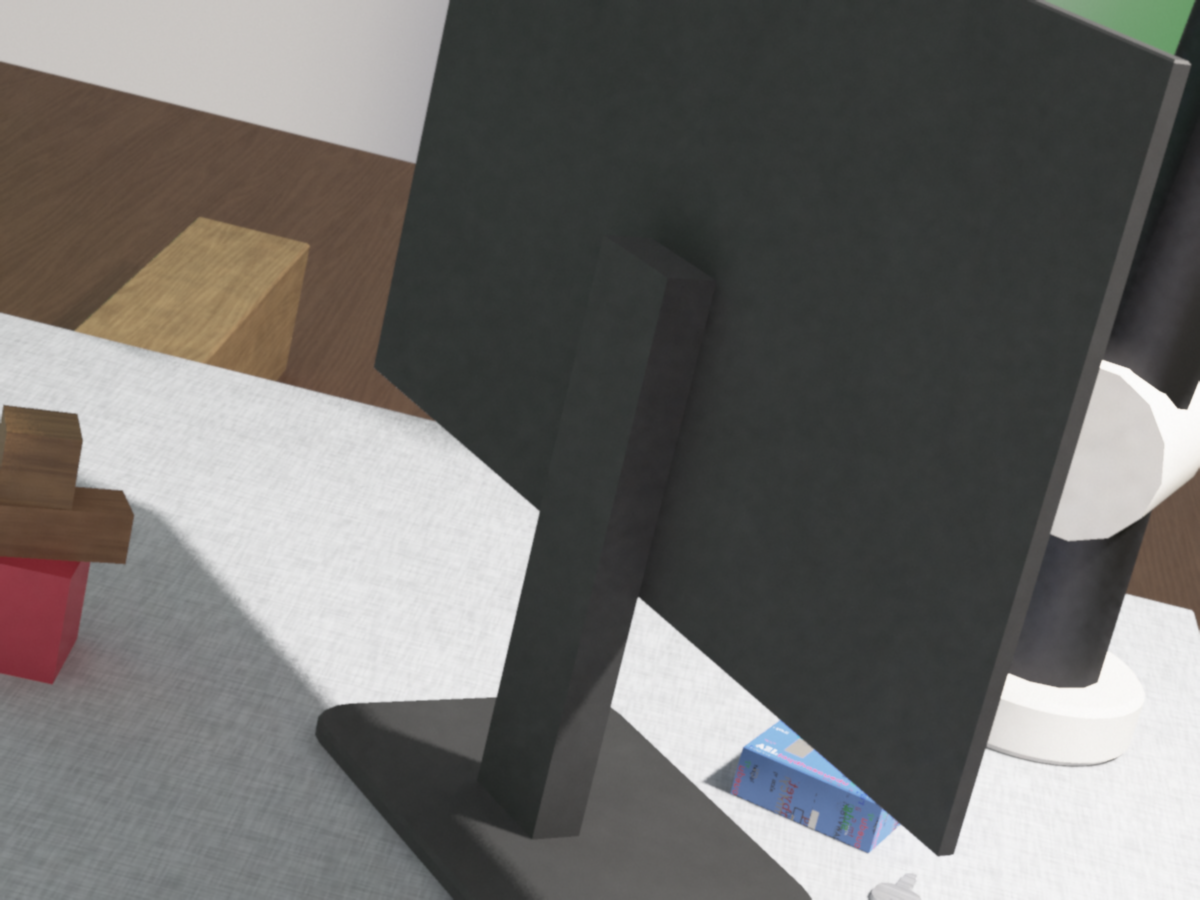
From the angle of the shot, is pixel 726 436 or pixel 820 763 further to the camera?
pixel 820 763

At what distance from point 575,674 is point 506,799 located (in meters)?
0.083

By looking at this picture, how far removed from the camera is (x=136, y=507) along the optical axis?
150.6 cm

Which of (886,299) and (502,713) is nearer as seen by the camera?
(886,299)

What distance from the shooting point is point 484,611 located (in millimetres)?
1478

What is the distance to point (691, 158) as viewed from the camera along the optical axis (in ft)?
3.825

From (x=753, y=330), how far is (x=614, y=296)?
0.240ft

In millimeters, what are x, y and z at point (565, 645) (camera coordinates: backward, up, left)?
(-1198, -87, 15)

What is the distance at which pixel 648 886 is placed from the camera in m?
1.203

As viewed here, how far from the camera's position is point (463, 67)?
52.60 inches

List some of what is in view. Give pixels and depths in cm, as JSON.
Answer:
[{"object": "cube", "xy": [39, 456], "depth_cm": 125.8}]

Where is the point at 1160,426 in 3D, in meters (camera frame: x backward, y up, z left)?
(-1.388, 0.012, -0.288)

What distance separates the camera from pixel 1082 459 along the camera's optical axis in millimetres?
1408

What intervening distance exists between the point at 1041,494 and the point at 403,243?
1.652ft

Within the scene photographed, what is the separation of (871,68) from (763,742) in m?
0.402

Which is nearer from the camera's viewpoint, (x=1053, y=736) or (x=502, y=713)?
(x=502, y=713)

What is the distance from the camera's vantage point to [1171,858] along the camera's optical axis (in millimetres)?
1377

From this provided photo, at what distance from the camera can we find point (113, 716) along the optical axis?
126.4 cm
